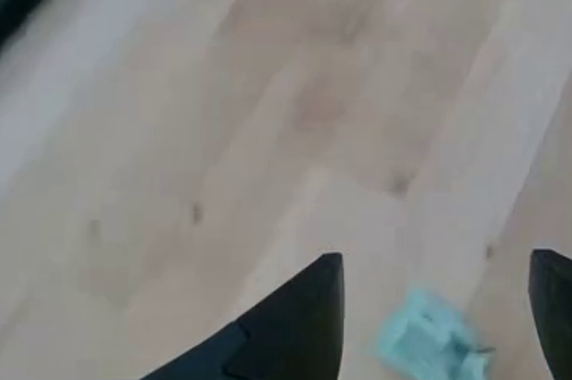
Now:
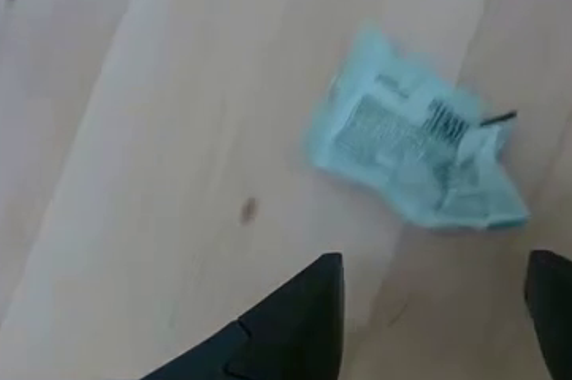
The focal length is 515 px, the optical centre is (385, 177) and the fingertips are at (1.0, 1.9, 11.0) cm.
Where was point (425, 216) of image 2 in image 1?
out of view
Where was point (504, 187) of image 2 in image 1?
out of view
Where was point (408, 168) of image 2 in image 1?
[434, 369]
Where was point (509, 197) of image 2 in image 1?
out of view
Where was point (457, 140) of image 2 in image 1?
[462, 356]
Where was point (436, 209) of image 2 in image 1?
out of view
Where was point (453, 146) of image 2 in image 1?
[460, 359]
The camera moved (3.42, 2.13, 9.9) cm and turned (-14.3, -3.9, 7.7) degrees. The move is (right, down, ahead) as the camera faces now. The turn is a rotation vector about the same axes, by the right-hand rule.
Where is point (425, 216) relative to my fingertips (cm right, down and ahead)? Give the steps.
In image 1: out of view, so can't triangulate
Estimated depth ≈ 10.7 cm
Right of the camera = (x − centre x) × depth ÷ focal length = (425 − 385) × 10.7 ÷ 515 = 0.8 cm
Down from the camera = (y − centre y) × depth ÷ focal length = (216 − 177) × 10.7 ÷ 515 = 0.8 cm
Offset = (right, down, depth) − fingertips = (0.8, 0.8, 10.7) − (1.0, 1.9, 11.0) = (-0.2, -1.1, -0.3) cm
Would the fingertips close on that exact spot? maybe
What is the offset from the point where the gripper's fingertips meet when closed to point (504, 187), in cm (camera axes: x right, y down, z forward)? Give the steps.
In image 1: out of view, so can't triangulate
Estimated depth ≈ 10.0 cm
Right of the camera = (x − centre x) × depth ÷ focal length = (504 − 385) × 10.0 ÷ 515 = 2.3 cm
Down from the camera = (y − centre y) × depth ÷ focal length = (187 − 177) × 10.0 ÷ 515 = 0.2 cm
Offset = (right, down, depth) − fingertips = (2.3, 0.2, 10.0) − (1.0, 1.9, 11.0) = (1.3, -1.7, -1.0) cm
Would the fingertips close on that exact spot? no
